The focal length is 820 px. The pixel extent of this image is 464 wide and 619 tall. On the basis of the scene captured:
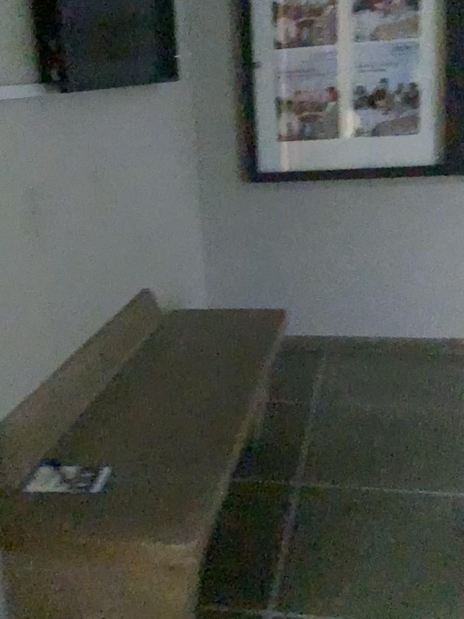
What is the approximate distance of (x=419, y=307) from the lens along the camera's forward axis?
4.07m

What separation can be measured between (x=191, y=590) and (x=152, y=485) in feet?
1.48

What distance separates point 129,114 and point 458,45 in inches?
60.8

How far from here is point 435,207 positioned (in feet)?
12.9

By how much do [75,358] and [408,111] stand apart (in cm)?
205

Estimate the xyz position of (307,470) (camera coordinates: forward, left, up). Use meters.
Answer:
(3.02, -0.27, -0.58)

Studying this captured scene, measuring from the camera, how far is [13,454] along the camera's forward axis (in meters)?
2.13

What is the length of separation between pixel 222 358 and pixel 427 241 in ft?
5.09

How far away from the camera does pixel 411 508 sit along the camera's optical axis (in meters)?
2.75

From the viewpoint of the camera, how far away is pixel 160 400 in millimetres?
2515

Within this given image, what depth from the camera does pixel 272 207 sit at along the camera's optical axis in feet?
13.3

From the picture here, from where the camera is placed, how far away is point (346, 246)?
4.04m

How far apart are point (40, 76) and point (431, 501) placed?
183 centimetres

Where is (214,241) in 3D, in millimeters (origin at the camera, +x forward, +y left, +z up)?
(4142, 87, 340)

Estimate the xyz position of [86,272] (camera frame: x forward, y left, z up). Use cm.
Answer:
(279, 49, 12)

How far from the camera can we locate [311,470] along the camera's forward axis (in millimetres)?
3020

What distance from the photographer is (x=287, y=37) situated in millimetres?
3794

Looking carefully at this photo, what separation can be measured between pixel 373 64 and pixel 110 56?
1.52m
